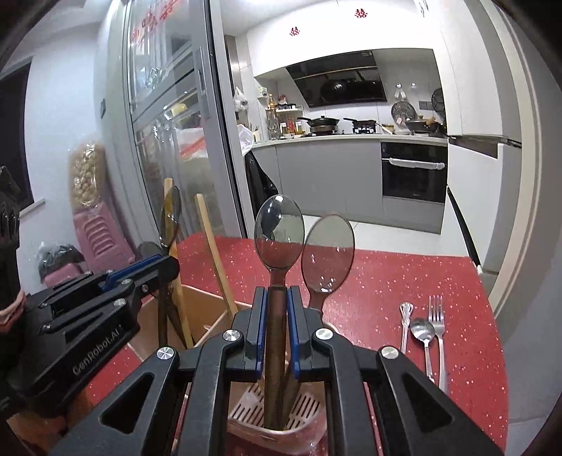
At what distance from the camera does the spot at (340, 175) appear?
179.6 cm
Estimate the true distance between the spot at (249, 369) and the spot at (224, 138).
54.7 cm
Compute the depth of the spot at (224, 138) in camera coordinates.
50.3 cm
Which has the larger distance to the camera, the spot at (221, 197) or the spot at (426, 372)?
the spot at (221, 197)
